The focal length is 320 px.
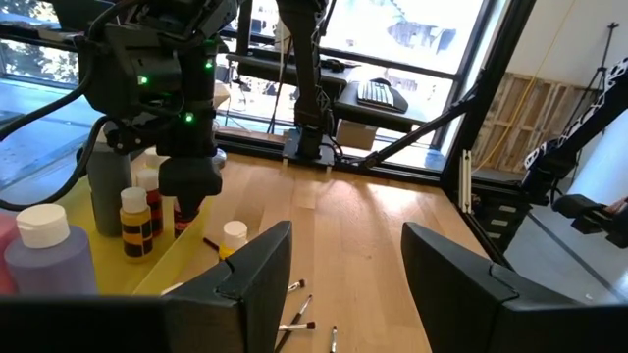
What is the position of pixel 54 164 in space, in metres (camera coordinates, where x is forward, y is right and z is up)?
(2.047, -1.712, 0.101)

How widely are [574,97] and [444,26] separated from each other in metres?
1.50

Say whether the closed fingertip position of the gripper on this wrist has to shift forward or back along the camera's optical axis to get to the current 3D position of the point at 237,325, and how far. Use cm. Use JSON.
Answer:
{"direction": "back", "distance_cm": 5.3}

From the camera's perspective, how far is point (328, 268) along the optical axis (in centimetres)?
47.9

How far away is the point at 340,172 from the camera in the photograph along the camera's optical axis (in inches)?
31.01

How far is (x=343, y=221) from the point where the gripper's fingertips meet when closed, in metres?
0.49

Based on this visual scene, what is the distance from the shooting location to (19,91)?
9.503 ft

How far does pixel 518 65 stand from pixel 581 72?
2.063 ft

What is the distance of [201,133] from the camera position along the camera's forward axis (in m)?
0.36

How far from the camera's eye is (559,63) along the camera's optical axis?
3048mm

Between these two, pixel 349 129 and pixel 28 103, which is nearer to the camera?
pixel 349 129

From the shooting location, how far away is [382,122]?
113.2 centimetres

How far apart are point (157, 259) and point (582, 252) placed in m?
2.92

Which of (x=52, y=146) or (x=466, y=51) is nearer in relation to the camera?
(x=52, y=146)

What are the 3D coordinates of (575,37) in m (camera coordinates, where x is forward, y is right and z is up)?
(2.946, 2.425, 1.332)

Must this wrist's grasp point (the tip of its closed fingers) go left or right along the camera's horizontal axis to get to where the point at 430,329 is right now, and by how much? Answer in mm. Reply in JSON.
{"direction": "right", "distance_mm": 20}

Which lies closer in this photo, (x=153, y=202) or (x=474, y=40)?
(x=153, y=202)

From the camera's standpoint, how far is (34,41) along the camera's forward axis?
1651 millimetres

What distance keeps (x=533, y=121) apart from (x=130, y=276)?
12.792 ft

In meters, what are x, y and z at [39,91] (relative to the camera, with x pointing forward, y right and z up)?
(2.977, -2.628, 0.835)

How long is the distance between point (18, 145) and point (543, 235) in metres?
3.89

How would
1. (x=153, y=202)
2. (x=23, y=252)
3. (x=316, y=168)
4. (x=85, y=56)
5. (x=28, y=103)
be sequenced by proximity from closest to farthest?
(x=23, y=252) < (x=85, y=56) < (x=153, y=202) < (x=316, y=168) < (x=28, y=103)

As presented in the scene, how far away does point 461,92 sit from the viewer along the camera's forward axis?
341.6 cm

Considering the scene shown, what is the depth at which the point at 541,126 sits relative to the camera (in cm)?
331.7

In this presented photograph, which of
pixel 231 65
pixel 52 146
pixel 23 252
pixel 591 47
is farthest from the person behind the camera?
pixel 591 47

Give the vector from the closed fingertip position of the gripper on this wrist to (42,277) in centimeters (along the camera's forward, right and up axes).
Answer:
(12.1, -21.1, -5.3)

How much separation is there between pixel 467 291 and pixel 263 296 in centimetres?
4.4
